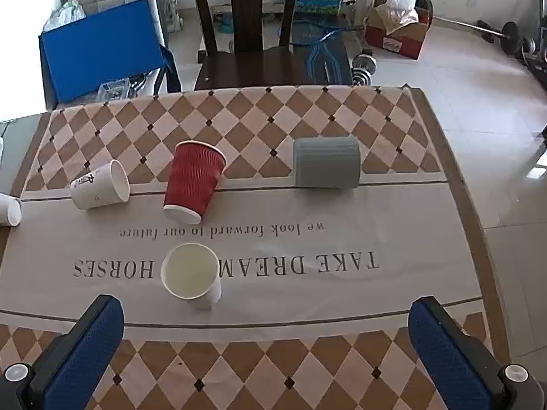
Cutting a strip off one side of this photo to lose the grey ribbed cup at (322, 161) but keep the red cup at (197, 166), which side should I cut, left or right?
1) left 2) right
2) right
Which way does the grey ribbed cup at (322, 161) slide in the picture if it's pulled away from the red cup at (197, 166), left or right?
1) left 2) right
2) right
